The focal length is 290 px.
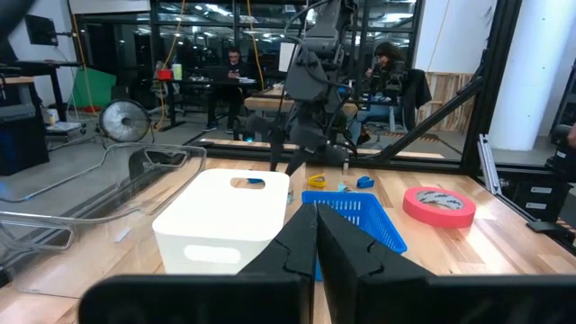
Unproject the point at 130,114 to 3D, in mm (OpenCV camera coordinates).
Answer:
(-1827, -577, 3326)

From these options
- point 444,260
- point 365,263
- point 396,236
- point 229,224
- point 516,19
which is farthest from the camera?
point 516,19

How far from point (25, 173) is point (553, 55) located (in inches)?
219.13

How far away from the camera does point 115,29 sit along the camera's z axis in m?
4.077

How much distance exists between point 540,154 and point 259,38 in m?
3.713

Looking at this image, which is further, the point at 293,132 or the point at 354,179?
the point at 354,179

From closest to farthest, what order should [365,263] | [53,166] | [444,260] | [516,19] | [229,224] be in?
1. [365,263]
2. [444,260]
3. [229,224]
4. [516,19]
5. [53,166]

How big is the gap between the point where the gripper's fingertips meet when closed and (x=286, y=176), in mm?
361

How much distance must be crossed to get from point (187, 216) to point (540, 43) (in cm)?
415.4

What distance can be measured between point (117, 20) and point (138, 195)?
457.9 cm

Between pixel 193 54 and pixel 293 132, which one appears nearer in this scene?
pixel 293 132

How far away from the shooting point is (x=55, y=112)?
11.900ft

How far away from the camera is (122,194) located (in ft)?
1.762

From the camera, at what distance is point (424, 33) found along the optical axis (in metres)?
3.669

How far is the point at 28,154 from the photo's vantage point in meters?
2.961

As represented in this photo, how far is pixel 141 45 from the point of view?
4.111 metres

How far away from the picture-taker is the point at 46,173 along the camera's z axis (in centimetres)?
281.7

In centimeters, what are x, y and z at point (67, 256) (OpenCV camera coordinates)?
(-29.3, 12.1, 38.0)

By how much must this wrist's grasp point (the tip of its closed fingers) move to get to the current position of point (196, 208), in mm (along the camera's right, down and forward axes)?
(-145, 44, 311)

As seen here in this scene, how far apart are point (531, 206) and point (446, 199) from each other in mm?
394

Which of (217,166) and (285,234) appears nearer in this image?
(285,234)

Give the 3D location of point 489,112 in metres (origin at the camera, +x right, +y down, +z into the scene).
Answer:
(0.473, -0.124, 0.686)

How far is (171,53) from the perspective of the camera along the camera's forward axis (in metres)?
4.083

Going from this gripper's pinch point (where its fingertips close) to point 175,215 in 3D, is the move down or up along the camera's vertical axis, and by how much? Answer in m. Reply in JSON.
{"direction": "down", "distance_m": 0.043}

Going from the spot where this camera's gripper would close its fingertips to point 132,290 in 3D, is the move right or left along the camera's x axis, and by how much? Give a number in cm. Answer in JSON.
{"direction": "left", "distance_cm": 2.9}

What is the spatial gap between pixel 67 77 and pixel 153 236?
14.987ft

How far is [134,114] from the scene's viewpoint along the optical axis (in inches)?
131.07
